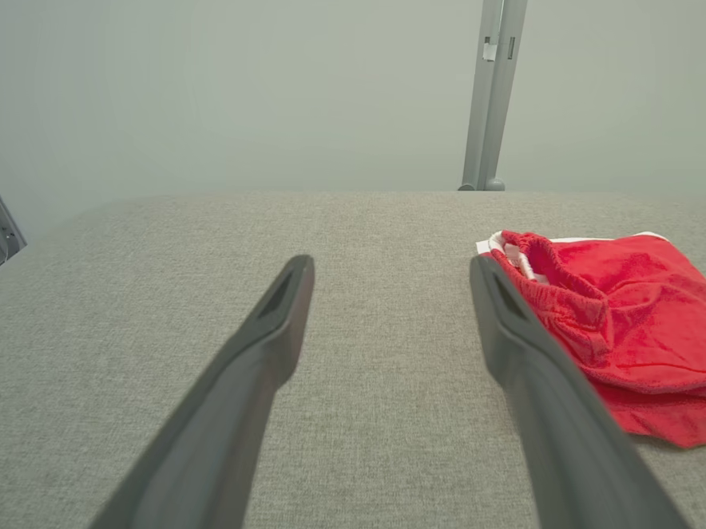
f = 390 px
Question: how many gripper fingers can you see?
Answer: Two gripper fingers are visible.

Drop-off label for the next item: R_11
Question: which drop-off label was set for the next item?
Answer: The next item's drop-off label is R_11.

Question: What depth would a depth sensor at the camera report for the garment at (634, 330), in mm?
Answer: Depth: 207 mm.

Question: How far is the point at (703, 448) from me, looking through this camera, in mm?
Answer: I'd say 193 mm.

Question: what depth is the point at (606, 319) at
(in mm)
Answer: Roughly 196 mm from the viewpoint.

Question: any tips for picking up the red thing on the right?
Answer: Pinch a raised fold and lift slowly, since it's soft and will sag and change shape.

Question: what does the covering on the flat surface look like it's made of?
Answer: grey woven fabric

